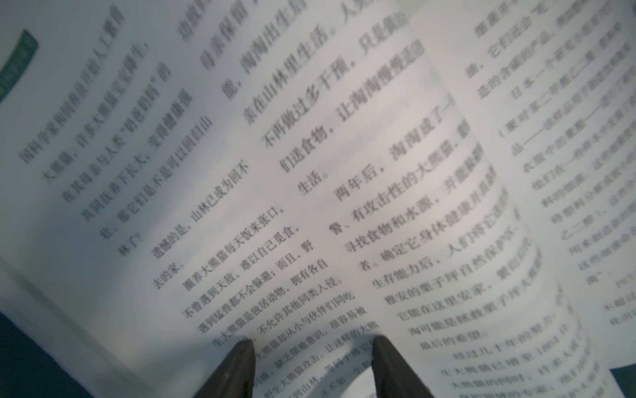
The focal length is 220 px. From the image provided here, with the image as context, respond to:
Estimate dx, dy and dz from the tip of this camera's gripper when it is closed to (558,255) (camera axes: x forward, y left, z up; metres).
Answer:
(0.003, -0.108, 0.030)

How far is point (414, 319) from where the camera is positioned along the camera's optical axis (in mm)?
89

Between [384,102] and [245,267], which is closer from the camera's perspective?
[384,102]

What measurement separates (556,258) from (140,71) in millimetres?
175

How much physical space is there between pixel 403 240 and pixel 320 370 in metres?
0.063

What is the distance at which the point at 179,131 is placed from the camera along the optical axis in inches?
2.83

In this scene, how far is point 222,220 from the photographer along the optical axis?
0.080 metres

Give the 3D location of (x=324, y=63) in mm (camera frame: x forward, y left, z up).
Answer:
(60, -3, 36)

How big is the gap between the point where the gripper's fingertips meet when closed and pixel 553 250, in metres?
0.110

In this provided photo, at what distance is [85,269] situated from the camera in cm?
8.5

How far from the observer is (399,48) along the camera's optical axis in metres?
0.063

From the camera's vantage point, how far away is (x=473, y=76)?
0.084 meters

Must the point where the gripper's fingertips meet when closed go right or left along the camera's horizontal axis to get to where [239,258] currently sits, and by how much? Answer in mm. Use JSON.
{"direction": "left", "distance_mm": 29}

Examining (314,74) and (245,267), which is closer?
(314,74)

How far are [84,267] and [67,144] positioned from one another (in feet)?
0.140

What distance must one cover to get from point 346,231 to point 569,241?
103 mm

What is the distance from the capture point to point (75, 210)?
0.081 m

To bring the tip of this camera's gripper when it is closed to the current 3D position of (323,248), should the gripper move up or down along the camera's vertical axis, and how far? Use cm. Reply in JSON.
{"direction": "up", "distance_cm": 3.5}

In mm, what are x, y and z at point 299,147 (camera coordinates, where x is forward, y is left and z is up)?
(67, 5, 16)

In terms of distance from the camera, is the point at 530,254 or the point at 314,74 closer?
the point at 314,74

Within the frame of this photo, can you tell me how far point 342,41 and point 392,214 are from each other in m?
0.049

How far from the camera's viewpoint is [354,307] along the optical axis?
3.52 inches

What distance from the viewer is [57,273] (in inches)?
3.29

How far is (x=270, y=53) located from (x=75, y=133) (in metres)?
0.073

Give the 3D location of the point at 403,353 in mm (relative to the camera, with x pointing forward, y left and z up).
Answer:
(93, -37, -58)
